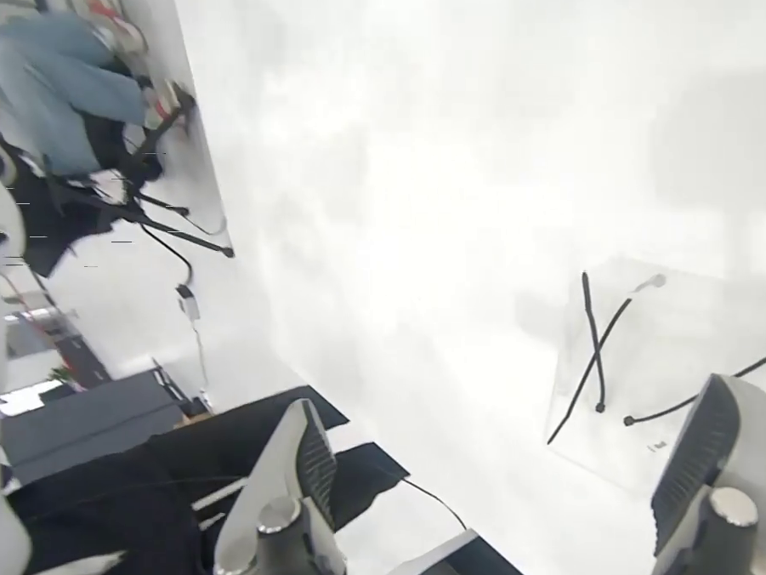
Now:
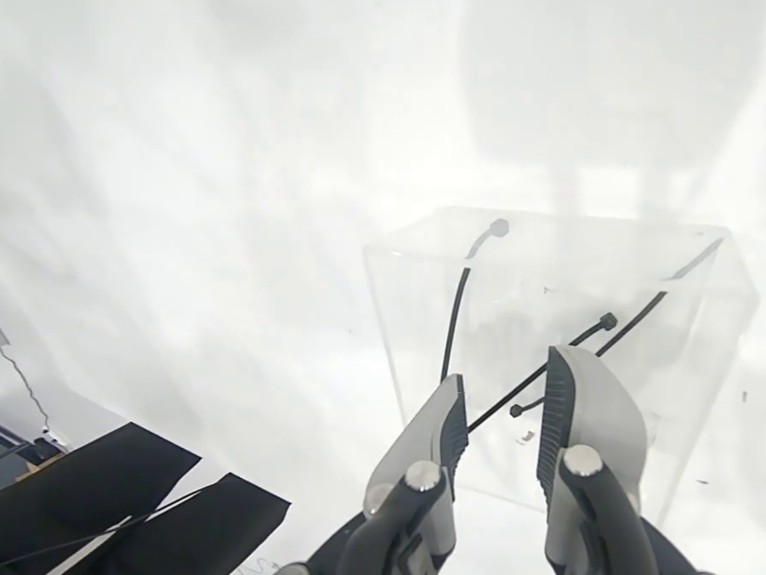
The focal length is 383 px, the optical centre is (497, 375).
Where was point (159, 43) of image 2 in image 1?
[454, 120]
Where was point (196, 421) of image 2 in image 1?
[361, 389]
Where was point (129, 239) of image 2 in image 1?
[374, 244]
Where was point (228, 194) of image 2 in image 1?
[462, 218]
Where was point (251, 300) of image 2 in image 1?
[447, 296]
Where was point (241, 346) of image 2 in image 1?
[424, 331]
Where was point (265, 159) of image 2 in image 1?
[501, 196]
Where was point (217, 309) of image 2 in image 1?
[417, 300]
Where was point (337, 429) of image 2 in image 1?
[479, 411]
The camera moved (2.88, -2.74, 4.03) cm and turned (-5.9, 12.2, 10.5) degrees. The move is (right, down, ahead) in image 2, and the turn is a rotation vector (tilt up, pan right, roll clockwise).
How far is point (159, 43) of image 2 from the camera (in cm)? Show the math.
In image 1: (454, 120)
Lens distortion: small
With the camera's turn undone = (454, 120) rotated by (5.9, -12.2, -10.5) degrees = (303, 61)
Parallax in x = 303 - 159 = 144 px
Pixels from centre = 303 - 497 = -194 px
Depth = (focal length * move right - pixels from centre * move ahead) / parallax = (383 * 2.88 - (-194) * 4.03) / 144 = (1103.04 - (-781.82)) / 144 = 1884.86 / 144 = 13.1 cm
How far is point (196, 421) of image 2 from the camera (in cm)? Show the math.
In image 1: (361, 389)
Lens distortion: small
With the camera's turn undone = (361, 389) rotated by (5.9, -12.2, -10.5) degrees = (263, 384)
Parallax in x = 263 - 196 = 67 px
Pixels from centre = 263 - 497 = -234 px
Depth = (focal length * move right - pixels from centre * move ahead) / parallax = (383 * 2.88 - (-234) * 4.03) / 67 = (1103.04 - (-943.02)) / 67 = 2046.06 / 67 = 30.5 cm
